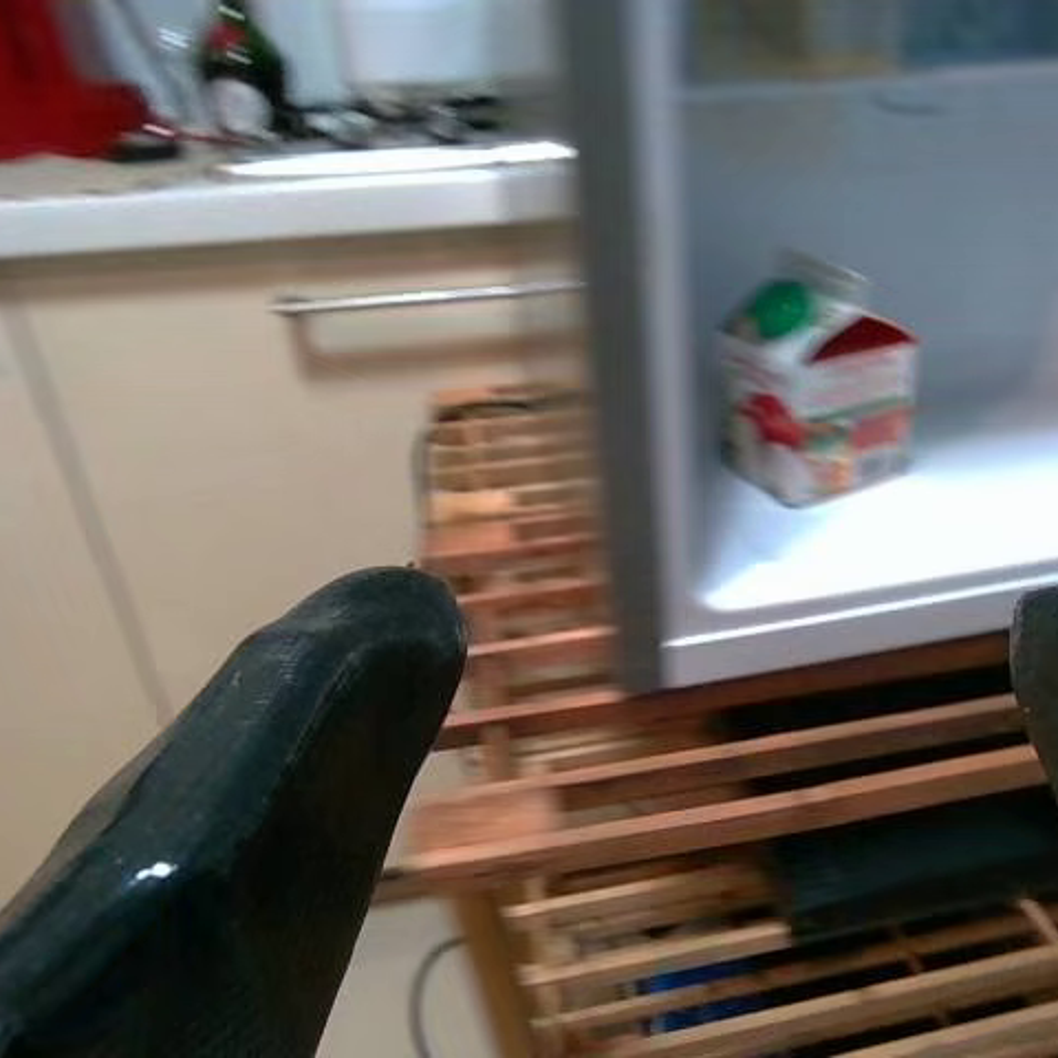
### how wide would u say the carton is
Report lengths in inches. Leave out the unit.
3.5

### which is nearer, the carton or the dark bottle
carton

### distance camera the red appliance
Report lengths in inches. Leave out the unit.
33.8

